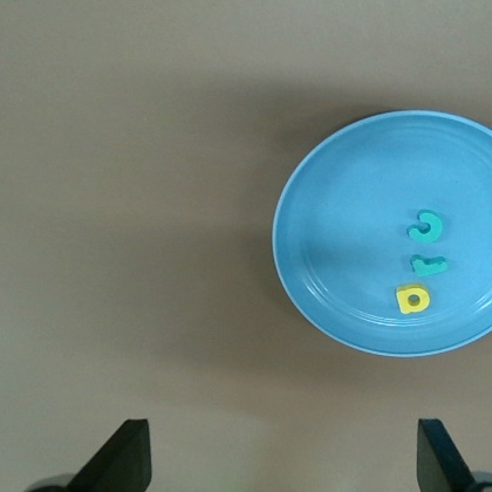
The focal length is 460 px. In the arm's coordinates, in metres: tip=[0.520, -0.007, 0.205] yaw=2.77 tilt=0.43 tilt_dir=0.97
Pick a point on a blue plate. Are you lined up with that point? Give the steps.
Blue plate: at (353, 198)
Going straight down, the gripper lands at: (326, 207)
Gap right in the image ~ 0.020 m
Gap up in the image ~ 0.008 m
Image right, in the arm's axes = (cos(yaw), sin(yaw)) = (cos(2.77), sin(2.77)) = (-0.932, 0.363)
Image up, in the arm's axes = (-sin(yaw), cos(yaw)) = (-0.363, -0.932)
Move = gap right * image right + gap up * image up = 0.020 * (-0.932, 0.363) + 0.008 * (-0.363, -0.932) = (-0.022, 0.000) m
Goal = tip + move = (0.520, -0.007) + (-0.022, 0.000) = (0.498, -0.007) m
Length of the move = sqrt((-0.022)**2 + 0.000**2) = 0.022 m
Lined up (within 0.02 m)? 0.022 >= 0.02, so no
